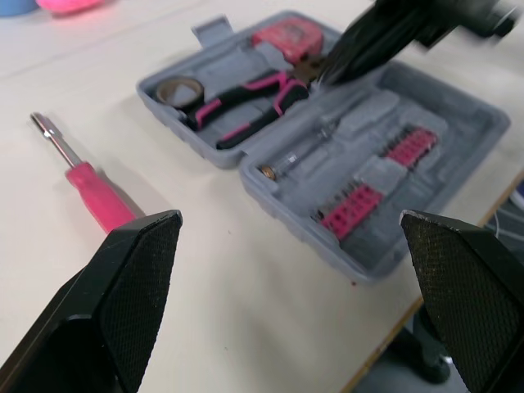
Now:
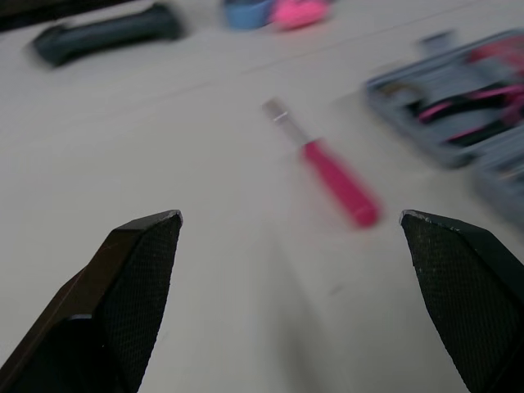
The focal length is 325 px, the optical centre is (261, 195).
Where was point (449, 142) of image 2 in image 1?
[222, 141]
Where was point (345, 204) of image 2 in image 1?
hidden
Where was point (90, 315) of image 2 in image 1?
on the gripper
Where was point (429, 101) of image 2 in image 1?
[207, 96]
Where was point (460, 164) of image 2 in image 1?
[233, 164]
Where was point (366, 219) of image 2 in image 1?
hidden
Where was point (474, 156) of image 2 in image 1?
[245, 154]
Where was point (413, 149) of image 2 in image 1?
[194, 152]
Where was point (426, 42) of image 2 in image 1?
[201, 30]
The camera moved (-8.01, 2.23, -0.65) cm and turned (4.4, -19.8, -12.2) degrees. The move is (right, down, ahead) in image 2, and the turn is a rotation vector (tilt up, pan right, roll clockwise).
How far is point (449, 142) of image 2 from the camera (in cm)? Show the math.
Match in image 1: (222, 141)
Lens distortion: small
With the camera's turn undone = (222, 141) rotated by (-4.4, 19.8, 12.2) degrees = (345, 171)
Disparity in x = 345 - 449 = -104 px
Pixels from centre = 345 - 261 = 84 px
Depth = (focal length * move right - pixels from centre * move ahead) / disparity = (325 * (-8.01) - 84 * (-0.65)) / (-104) = (-2603.25 - (-54.6)) / (-104) = -2548.65 / (-104) = 24.5 cm
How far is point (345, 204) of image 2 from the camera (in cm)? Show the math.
Match in image 1: hidden, so can't triangulate
Depth: about 21.4 cm
